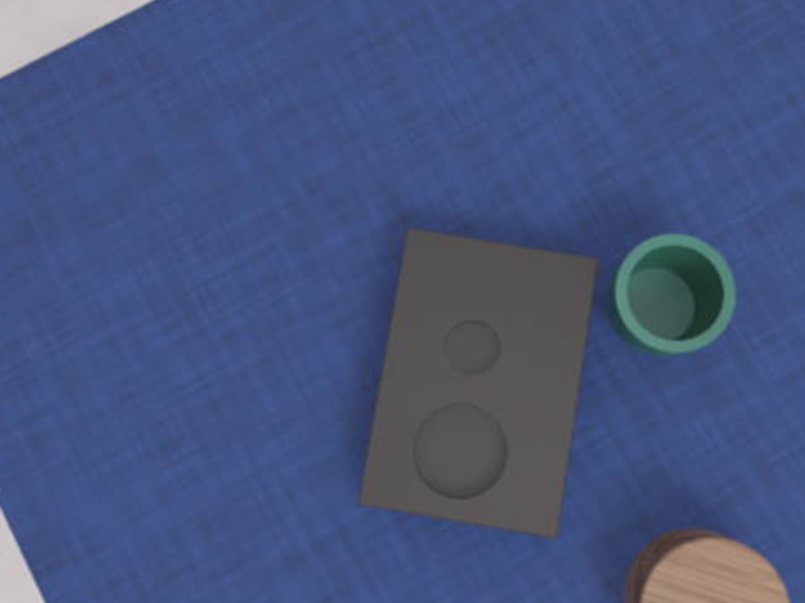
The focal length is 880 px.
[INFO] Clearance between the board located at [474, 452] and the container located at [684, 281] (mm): 5 millimeters
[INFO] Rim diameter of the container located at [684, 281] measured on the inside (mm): 32 millimeters
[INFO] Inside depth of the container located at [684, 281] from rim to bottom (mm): 31 millimeters
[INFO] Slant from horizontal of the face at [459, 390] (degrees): 0°
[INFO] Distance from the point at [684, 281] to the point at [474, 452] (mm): 100 millimeters
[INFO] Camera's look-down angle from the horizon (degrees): 81°
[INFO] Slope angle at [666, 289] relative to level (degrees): 0°
